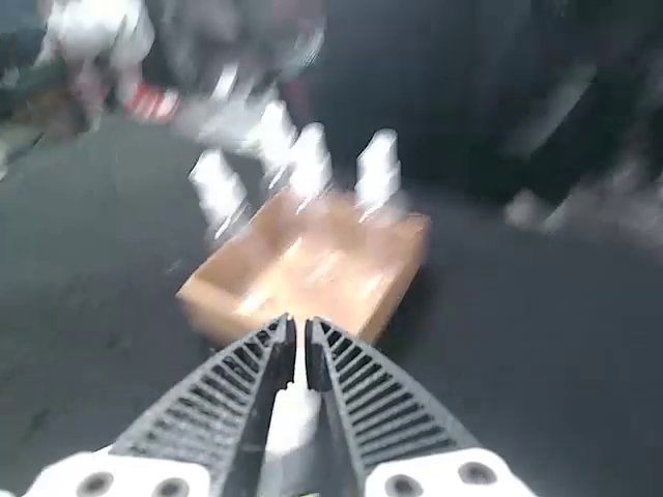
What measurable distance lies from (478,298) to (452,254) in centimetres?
5.1

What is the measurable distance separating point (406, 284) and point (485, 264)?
76 millimetres

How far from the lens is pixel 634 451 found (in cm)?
30.2

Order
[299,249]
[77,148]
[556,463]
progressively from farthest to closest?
[77,148], [299,249], [556,463]

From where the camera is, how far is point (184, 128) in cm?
58.2

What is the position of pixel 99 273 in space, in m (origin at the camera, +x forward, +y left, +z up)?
(0.438, 0.210, -0.029)

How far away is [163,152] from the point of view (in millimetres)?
556

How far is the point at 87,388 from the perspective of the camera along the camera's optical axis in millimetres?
362

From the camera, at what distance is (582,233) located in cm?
42.5

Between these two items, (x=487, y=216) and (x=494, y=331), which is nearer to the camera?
(x=494, y=331)

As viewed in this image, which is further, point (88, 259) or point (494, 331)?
point (88, 259)

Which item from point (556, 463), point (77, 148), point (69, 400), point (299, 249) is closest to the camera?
point (556, 463)

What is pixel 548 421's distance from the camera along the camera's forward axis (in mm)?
320

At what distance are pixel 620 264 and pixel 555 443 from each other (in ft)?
0.572

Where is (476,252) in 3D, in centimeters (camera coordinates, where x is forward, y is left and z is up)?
(42.3, -13.6, -0.8)

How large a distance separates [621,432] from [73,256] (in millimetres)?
477

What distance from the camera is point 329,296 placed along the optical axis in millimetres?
390

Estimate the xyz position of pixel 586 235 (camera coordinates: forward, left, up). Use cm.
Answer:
(42.4, -23.5, 0.7)

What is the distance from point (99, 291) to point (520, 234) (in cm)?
38.5

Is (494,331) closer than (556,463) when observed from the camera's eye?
No

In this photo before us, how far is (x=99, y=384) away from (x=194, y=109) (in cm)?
147.0

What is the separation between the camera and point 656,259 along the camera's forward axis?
0.399 m

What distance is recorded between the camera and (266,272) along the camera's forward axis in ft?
1.358
